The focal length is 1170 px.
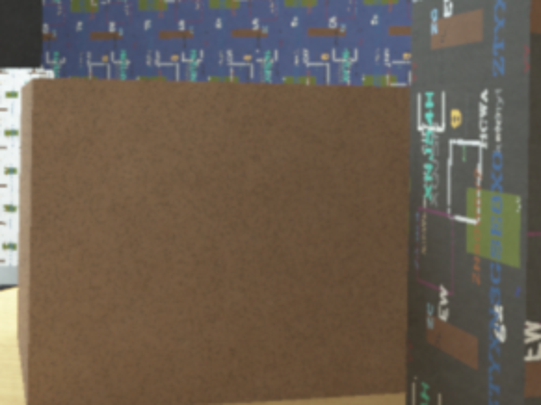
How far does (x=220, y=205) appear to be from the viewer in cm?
80.7

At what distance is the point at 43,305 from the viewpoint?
0.785 meters

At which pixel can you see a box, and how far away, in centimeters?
(523, 229), 58.8 centimeters

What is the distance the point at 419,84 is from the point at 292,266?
0.161 m

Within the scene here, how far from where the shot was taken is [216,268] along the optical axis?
80.9 centimetres

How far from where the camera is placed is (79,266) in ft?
2.587

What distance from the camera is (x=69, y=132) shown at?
78.1cm

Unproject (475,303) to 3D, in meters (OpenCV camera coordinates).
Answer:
(0.115, 0.057, 0.656)

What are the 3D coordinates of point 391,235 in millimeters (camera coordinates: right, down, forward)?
(86, 23, 837)

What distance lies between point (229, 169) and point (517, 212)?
0.865 feet

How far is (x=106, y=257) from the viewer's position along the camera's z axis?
31.19 inches

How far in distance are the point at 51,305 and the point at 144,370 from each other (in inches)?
2.98

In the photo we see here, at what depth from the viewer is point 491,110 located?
2.060ft

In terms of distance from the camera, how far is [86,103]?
78.2 cm
